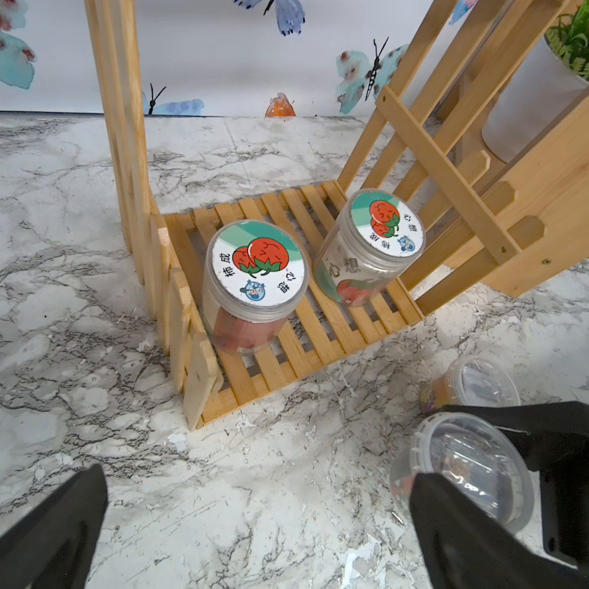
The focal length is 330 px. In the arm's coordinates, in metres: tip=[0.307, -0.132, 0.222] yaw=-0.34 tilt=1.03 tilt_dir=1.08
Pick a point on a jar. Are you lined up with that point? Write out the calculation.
Jar: at (254, 264)
Where the gripper would land, going straight down: (197, 503)
Offset right in the image ≈ 0.022 m
Offset up in the image ≈ 0.148 m
Image right, in the arm's axes = (cos(yaw), sin(yaw)) = (cos(-0.34), sin(-0.34)) = (0.943, -0.333)
Image up, in the arm's axes = (-sin(yaw), cos(yaw)) = (0.333, 0.943)
Move = offset right × image right + offset up × image up = 0.022 × (0.943, -0.333) + 0.148 × (0.333, 0.943) = (0.070, 0.132) m
Target = tip + move = (0.307, -0.132) + (0.070, 0.132) = (0.377, 0.000) m
Distance to move = √(0.070² + 0.132²) = 0.149 m
Lined up (within 0.02 m)? 0.149 ≥ 0.02, so no
